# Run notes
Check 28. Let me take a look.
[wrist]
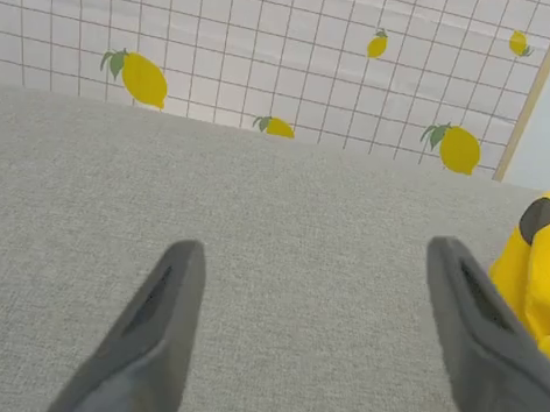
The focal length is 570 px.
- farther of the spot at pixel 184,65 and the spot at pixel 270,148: spot at pixel 184,65
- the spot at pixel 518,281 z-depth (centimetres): 30
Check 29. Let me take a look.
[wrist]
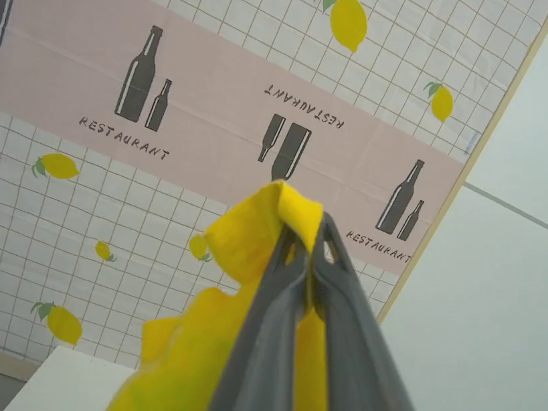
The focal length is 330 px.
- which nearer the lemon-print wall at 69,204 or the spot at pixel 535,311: lemon-print wall at 69,204
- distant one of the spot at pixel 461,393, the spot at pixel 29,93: spot at pixel 461,393
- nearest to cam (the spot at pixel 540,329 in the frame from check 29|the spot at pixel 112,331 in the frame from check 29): spot at pixel 112,331 in the frame from check 29
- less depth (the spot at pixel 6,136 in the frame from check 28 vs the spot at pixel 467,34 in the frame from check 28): spot at pixel 6,136 in the frame from check 28
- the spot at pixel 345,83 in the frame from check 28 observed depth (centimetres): 101
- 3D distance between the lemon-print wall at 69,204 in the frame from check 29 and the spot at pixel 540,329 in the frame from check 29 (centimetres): 149
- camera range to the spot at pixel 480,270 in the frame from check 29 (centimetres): 100
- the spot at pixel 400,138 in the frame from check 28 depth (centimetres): 105
